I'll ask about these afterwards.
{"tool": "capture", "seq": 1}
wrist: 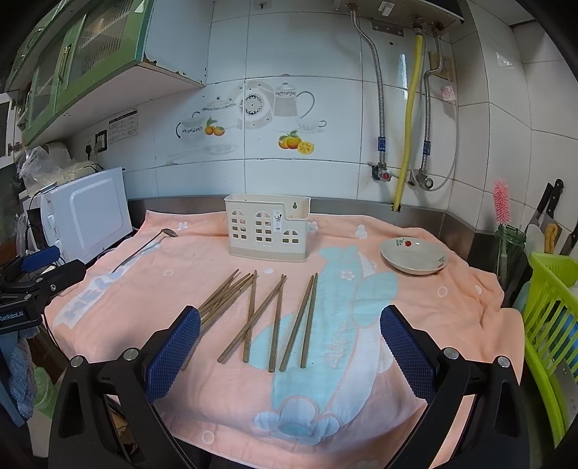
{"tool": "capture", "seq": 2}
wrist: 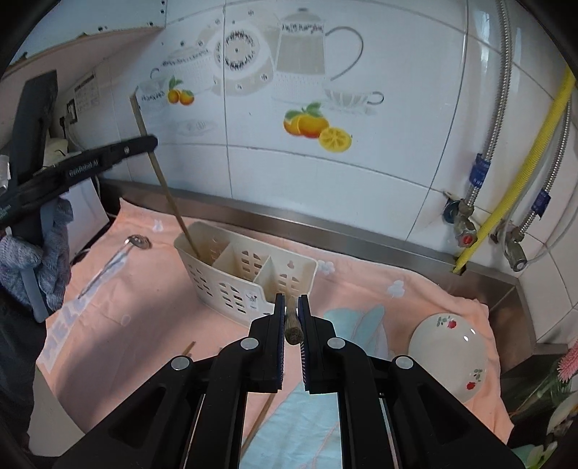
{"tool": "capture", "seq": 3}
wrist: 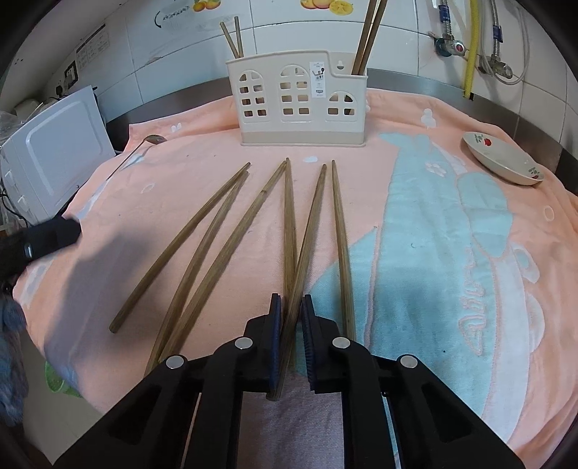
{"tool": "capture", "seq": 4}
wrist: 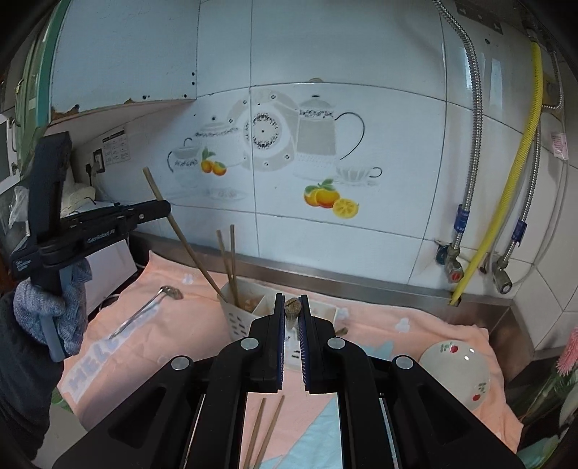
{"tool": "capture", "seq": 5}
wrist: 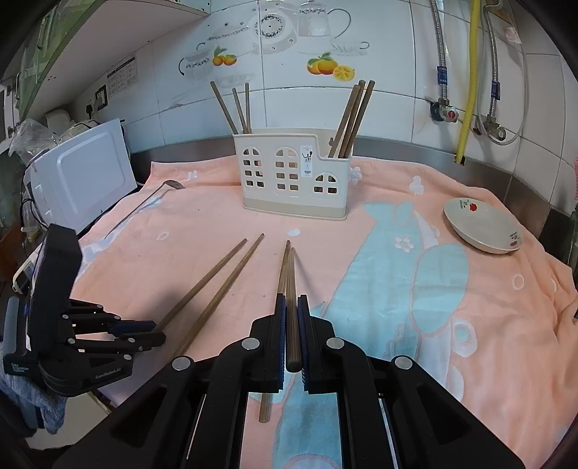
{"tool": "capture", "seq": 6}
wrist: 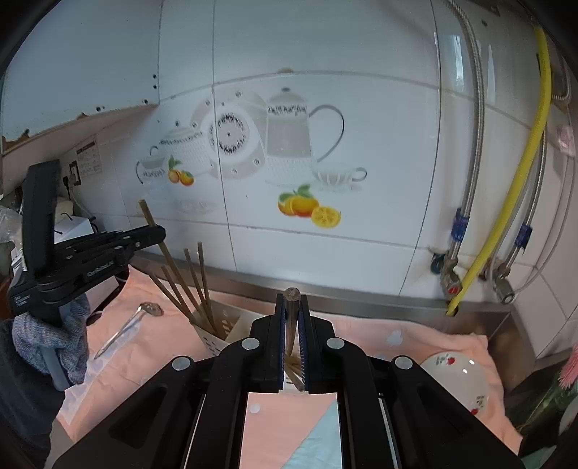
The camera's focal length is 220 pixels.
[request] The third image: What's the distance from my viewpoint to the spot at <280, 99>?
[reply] approximately 25 centimeters
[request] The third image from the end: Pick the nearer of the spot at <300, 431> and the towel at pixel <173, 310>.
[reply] the spot at <300, 431>
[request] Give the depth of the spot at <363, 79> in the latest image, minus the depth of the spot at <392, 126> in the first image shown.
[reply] -29 centimeters
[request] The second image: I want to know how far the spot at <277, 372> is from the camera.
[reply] approximately 6 centimeters
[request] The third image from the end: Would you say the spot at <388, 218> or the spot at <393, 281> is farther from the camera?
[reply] the spot at <393, 281>
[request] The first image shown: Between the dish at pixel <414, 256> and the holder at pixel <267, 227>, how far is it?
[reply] approximately 39 centimeters
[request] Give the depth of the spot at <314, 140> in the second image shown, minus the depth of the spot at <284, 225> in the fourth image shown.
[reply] -15 centimeters
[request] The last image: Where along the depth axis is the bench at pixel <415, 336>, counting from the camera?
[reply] approximately 36 centimeters
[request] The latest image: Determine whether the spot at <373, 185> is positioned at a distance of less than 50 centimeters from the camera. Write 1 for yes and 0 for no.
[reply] 1
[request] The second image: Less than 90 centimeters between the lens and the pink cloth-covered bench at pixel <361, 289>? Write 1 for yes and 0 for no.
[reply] 1
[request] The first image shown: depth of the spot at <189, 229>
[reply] approximately 63 centimeters
